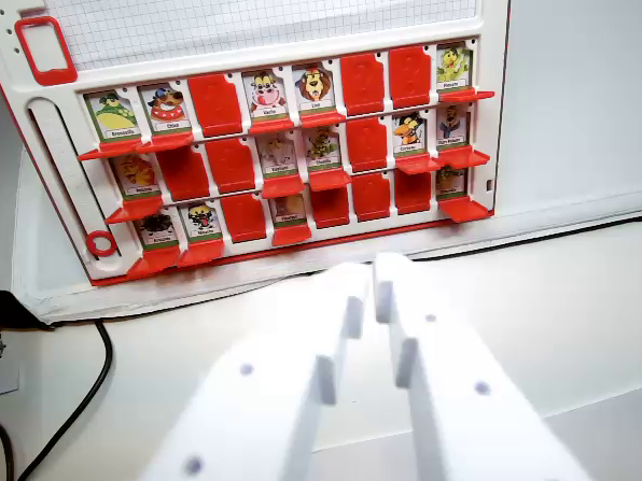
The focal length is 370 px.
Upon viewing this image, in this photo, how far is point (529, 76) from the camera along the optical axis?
0.921 ft

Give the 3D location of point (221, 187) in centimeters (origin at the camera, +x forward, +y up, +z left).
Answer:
(26.3, 3.7, 7.0)

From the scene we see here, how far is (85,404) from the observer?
0.892 feet

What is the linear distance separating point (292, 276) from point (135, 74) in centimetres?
17.4

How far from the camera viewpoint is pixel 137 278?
0.881 feet

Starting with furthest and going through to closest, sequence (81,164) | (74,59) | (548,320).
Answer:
(548,320) > (81,164) > (74,59)

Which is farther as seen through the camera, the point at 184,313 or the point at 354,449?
the point at 184,313

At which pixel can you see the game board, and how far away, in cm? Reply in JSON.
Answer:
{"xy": [285, 24], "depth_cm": 22.2}

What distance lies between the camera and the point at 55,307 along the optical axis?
288 millimetres

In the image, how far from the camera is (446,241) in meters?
0.300

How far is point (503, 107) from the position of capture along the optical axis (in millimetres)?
284

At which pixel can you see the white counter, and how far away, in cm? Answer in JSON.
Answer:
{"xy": [587, 294], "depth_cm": 29.7}

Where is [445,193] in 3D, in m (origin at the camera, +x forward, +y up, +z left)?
(0.294, 0.038, -0.099)

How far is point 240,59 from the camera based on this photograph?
22.7 cm

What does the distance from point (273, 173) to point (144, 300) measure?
0.139 m

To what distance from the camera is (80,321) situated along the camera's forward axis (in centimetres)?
29.9

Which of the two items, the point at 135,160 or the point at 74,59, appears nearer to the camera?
the point at 74,59

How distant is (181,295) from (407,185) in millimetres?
192

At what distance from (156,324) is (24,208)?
16.6cm
